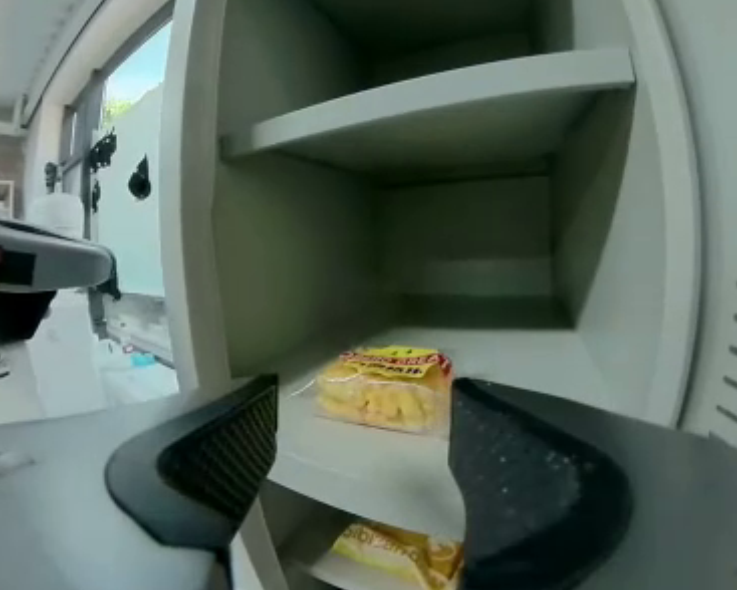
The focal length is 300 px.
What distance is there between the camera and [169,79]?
0.507 ft

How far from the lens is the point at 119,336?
1734 mm

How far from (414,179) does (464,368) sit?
352 millimetres

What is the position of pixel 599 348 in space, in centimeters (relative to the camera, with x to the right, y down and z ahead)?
(18.3, 4.9, 21.3)

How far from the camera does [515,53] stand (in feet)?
1.22

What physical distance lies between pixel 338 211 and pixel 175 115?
0.865ft

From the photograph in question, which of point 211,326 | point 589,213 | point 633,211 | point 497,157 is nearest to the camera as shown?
point 633,211

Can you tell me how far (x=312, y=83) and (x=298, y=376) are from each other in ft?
1.10

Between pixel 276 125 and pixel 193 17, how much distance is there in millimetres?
103

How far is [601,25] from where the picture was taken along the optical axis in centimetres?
11.1

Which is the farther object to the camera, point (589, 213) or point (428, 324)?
point (428, 324)

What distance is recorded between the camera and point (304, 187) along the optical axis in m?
0.33

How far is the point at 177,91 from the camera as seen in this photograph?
0.15 m

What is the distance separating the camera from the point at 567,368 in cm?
23.3

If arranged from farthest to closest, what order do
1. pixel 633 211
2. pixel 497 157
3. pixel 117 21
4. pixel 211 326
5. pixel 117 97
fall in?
pixel 117 97, pixel 117 21, pixel 497 157, pixel 211 326, pixel 633 211

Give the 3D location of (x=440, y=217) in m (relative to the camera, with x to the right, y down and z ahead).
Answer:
(0.125, -0.130, 0.498)

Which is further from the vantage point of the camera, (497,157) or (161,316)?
(161,316)

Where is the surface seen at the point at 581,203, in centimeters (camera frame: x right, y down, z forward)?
(20.4, -7.9, 24.5)

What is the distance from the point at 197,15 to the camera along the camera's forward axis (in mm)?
140

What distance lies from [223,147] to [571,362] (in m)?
0.35

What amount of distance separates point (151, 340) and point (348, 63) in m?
2.00

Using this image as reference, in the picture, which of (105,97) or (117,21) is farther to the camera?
(105,97)

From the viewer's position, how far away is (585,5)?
120 millimetres
